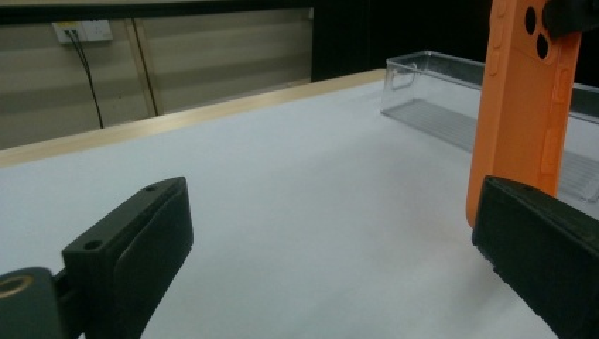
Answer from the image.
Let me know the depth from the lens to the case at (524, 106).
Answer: 18.1 cm.
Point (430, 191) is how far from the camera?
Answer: 28.7 cm.
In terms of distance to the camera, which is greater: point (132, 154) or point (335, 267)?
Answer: Point (132, 154).
